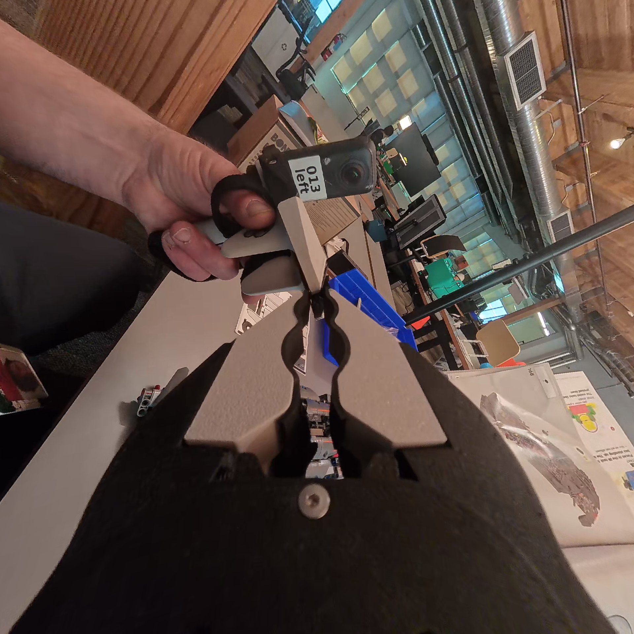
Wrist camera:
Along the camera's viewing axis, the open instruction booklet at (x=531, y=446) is 40.2 cm out.
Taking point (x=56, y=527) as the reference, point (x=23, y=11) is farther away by 91.6 cm.
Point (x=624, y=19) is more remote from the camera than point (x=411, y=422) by 265.0 cm.
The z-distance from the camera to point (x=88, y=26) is 35.2 cm.
